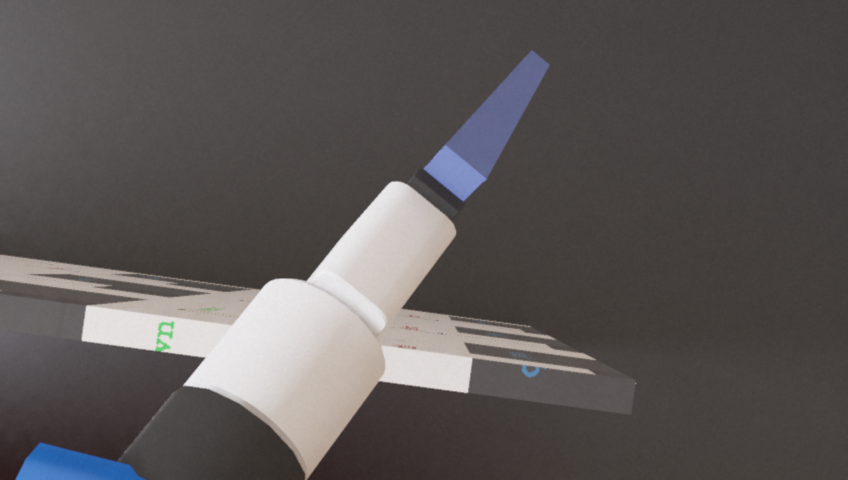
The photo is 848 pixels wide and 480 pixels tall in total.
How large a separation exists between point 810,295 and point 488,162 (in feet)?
4.304

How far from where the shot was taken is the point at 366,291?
2.159ft

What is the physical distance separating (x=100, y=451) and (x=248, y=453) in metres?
1.329

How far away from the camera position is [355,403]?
2.187 feet

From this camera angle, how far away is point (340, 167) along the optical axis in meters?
1.913

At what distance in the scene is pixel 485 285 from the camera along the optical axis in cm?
191.0

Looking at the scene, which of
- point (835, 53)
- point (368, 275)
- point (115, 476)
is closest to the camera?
point (115, 476)

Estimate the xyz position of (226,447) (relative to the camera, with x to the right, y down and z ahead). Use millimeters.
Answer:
(-74, 77, 622)

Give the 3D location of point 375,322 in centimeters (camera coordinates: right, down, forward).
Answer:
(-1.9, 3.3, 66.5)

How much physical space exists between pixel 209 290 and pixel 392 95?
16.28 inches

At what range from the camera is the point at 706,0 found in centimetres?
191.7

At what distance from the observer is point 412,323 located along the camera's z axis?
4.699 ft

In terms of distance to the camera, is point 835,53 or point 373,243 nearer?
point 373,243

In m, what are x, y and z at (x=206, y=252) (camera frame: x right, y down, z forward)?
(-0.249, 0.014, 1.911)

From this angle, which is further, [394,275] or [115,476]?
[394,275]

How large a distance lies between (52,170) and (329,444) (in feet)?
4.336

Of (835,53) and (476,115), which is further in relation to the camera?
(835,53)

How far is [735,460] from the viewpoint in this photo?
190.6cm

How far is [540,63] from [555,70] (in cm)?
119.3

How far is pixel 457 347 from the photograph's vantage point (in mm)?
1066

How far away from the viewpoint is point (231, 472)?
0.618m

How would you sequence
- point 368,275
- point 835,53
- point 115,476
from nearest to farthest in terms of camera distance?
point 115,476 → point 368,275 → point 835,53

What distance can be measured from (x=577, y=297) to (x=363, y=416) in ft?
0.918
